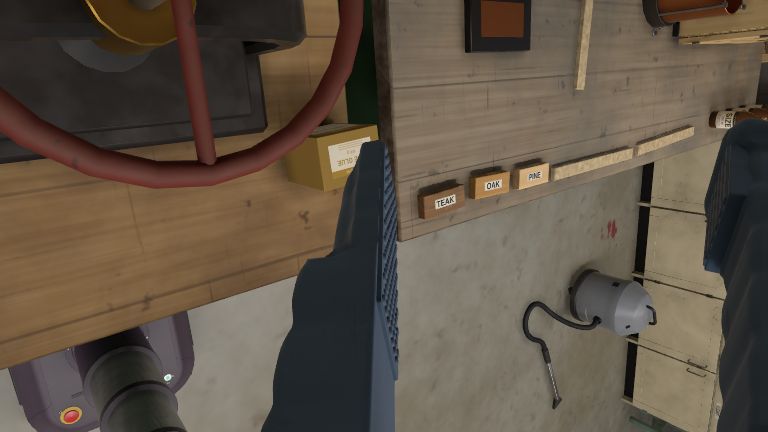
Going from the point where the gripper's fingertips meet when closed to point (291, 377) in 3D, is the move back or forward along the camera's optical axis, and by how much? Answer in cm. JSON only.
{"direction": "back", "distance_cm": 10.1}

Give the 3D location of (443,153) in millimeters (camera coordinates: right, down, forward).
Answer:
(126, -133, 1011)

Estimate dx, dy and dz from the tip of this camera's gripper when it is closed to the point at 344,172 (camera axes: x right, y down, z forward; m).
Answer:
(-0.064, -0.049, 0.519)

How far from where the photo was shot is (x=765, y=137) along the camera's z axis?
0.497 feet

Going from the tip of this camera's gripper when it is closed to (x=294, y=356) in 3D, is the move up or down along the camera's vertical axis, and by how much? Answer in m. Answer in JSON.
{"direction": "down", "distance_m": 0.049}

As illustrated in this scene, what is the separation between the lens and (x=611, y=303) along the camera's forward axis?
2.833 meters

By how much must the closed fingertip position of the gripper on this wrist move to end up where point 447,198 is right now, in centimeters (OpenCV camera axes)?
(13.1, -2.0, 80.7)

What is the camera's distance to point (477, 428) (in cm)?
274.9

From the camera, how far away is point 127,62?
510 millimetres

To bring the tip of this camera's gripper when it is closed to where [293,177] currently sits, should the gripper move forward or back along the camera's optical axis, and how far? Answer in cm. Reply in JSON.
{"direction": "forward", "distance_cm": 57.7}

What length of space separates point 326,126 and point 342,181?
0.125m

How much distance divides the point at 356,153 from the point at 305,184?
9.7 centimetres

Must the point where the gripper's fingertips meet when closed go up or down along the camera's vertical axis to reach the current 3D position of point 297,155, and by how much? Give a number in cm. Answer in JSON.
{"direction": "up", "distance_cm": 7.8}

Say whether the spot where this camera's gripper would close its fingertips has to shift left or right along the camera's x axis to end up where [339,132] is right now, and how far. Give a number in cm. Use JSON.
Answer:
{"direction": "left", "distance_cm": 7.0}

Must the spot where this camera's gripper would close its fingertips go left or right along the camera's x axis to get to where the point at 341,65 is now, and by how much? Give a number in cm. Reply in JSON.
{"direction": "left", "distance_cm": 3.6}

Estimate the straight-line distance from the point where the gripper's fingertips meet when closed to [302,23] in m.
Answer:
0.383

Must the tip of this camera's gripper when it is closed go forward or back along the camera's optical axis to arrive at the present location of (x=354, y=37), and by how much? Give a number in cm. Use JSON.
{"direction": "forward", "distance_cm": 16.1}

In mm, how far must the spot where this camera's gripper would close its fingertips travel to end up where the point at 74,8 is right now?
309

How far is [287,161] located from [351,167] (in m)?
0.122

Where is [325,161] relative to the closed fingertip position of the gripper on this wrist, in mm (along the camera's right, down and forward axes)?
(-90, -63, 496)
